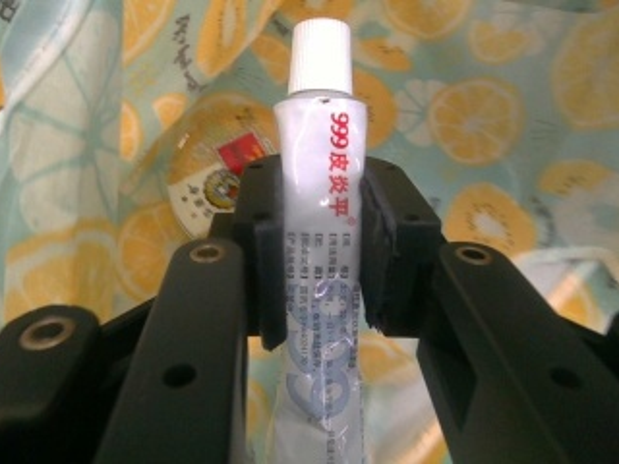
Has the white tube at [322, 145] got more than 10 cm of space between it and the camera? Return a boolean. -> false
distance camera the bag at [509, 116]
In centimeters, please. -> around 22.3 cm
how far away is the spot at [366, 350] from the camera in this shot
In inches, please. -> around 7.8 in
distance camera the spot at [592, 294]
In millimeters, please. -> around 218 mm
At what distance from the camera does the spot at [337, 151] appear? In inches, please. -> around 3.3 in
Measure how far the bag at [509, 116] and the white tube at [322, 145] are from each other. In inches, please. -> around 7.0 in
